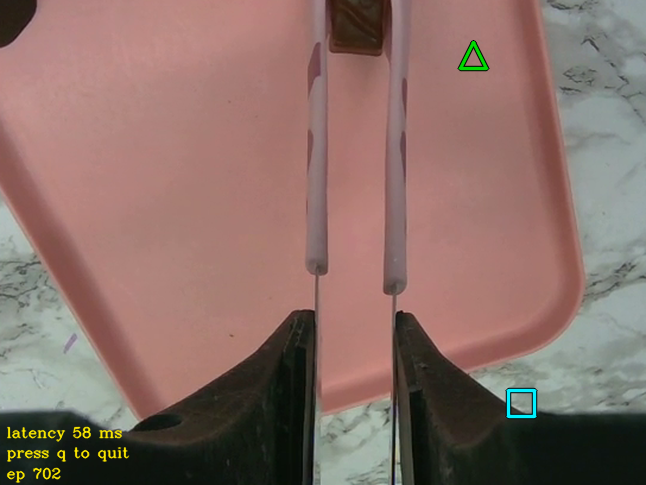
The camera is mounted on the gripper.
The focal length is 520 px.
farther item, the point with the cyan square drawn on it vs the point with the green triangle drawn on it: The point with the cyan square drawn on it.
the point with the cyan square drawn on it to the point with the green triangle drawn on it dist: 179 millimeters.
